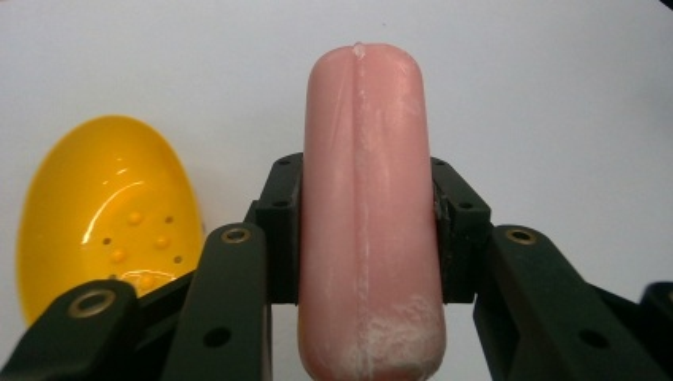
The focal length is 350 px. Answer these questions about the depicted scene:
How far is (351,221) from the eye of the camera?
0.259 feet

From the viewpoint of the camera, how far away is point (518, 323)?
0.199 ft

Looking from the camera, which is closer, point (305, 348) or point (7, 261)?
point (305, 348)

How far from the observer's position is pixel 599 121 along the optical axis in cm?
30.5

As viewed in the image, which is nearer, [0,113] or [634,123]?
[0,113]

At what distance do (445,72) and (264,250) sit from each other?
28.4 centimetres

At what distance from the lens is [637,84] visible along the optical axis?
1.105 ft

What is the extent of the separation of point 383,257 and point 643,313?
0.157ft

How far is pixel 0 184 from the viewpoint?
0.204 metres

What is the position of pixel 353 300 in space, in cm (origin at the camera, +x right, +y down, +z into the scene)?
(0.3, 2.3, 7.3)

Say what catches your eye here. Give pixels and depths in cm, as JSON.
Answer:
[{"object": "glossy yellow egg-shaped shell", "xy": [107, 215], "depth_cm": 18.1}]

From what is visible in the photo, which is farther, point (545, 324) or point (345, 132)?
point (345, 132)

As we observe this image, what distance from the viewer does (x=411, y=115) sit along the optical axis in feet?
0.296

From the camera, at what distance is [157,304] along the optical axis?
2.71 inches

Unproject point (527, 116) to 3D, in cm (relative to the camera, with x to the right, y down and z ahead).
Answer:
(16.4, -6.4, 29.5)

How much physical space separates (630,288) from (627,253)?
2.6 centimetres

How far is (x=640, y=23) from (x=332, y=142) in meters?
0.491

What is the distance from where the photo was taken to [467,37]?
1.089 feet
